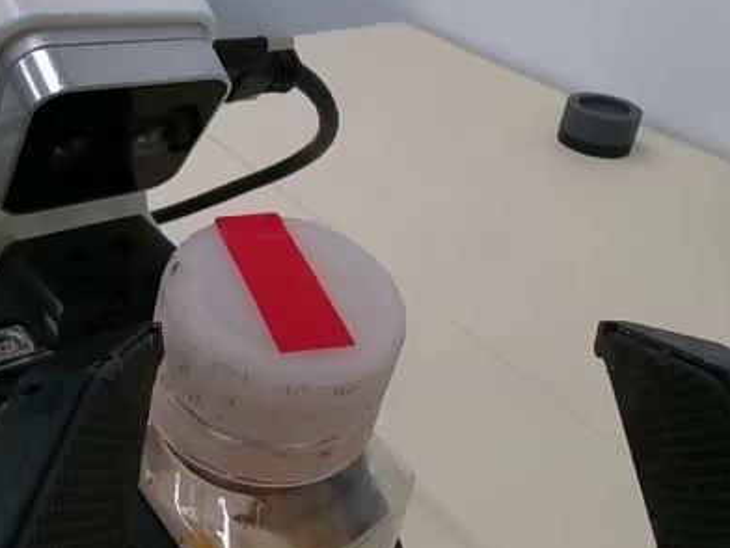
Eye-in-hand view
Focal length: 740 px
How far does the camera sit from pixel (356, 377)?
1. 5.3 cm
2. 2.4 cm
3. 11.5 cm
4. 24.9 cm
3.
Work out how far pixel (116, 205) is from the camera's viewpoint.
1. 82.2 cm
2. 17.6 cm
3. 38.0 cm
2.
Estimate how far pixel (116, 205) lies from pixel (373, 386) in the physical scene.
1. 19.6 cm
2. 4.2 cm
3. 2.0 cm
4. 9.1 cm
4.
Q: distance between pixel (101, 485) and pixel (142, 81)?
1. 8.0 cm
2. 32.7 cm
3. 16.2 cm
1.
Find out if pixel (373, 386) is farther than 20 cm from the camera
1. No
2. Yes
1.
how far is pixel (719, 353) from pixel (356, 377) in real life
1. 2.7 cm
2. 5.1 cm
2.
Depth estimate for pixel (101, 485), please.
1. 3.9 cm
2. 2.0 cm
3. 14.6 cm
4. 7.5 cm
4.
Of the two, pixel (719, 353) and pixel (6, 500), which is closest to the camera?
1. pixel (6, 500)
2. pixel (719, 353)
1.
